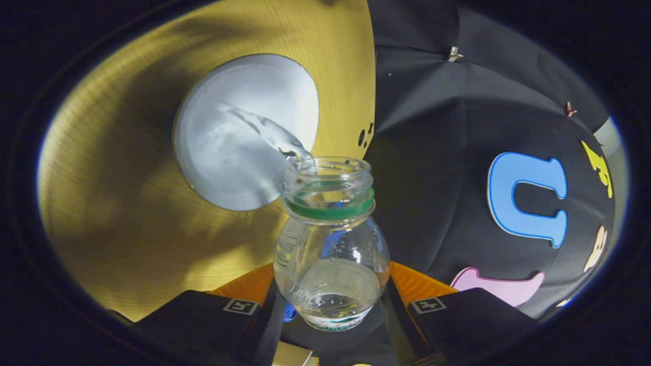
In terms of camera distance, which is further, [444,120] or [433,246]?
[444,120]

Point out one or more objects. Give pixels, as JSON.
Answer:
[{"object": "teacup", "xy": [244, 131]}, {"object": "water bottle", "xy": [331, 263]}]

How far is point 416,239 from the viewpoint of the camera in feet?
1.233

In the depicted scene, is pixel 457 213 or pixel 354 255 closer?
pixel 354 255

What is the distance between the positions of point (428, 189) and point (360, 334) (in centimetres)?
44.3

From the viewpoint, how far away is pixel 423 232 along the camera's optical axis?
0.376 metres

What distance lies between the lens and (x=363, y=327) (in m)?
0.292

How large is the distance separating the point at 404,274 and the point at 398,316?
0.144 feet

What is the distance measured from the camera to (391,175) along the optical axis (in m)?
0.500

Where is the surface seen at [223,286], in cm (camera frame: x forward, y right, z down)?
(8.5, -6.5, 7.1)

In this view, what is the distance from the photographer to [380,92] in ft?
1.824

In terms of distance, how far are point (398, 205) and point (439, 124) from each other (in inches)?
13.38

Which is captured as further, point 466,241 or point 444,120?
point 444,120

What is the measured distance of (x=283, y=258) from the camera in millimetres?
92

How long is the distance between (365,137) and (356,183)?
48.1 centimetres

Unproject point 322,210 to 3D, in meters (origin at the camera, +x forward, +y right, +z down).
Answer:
(0.081, -0.001, 0.013)

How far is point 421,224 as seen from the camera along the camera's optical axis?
38.8cm

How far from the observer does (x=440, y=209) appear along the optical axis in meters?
0.383
